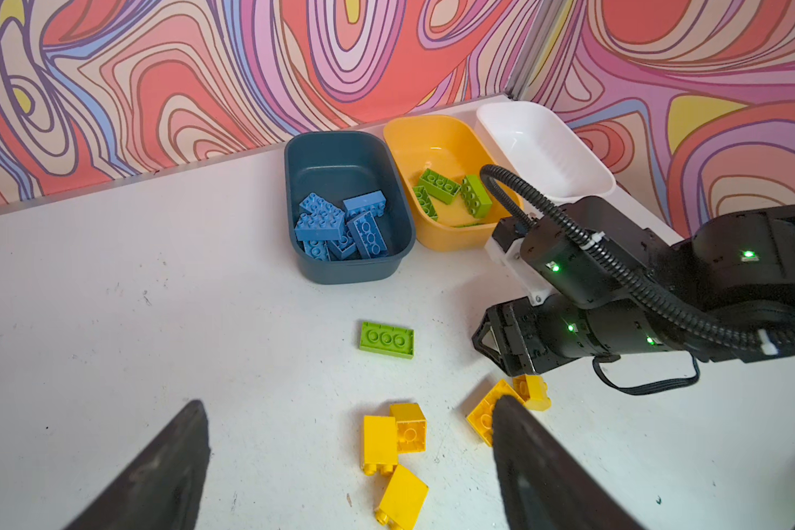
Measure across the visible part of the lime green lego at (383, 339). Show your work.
Actual size ≈ 6.4 cm
Endpoints: (360, 336), (413, 344)
Size in the image = √((413 − 360)² + (344 − 336)²) = 54 px
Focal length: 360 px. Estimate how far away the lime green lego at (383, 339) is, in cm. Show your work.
Depth = focal length × actual size / size in the image = 360 × 6.4 / 54 = 42.7 cm
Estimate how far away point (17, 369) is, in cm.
38.7
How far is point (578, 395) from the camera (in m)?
0.425
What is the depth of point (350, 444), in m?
0.372
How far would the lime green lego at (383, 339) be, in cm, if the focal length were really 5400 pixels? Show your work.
Depth = focal length × actual size / size in the image = 5400 × 6.4 / 54 = 640.0 cm
